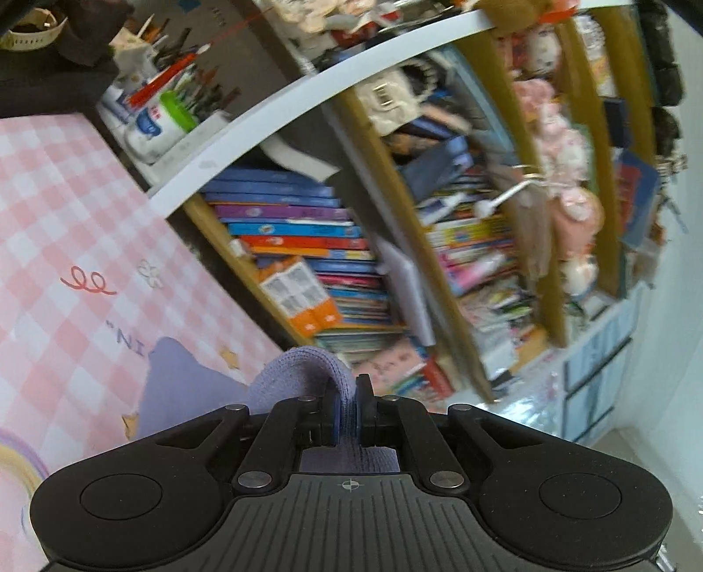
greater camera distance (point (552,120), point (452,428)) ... Point (552,120)
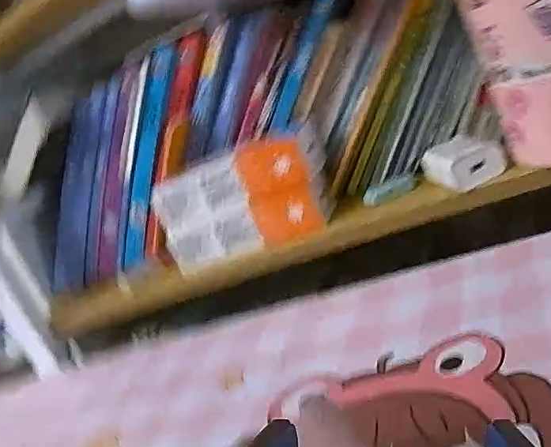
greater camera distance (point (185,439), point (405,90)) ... Point (405,90)
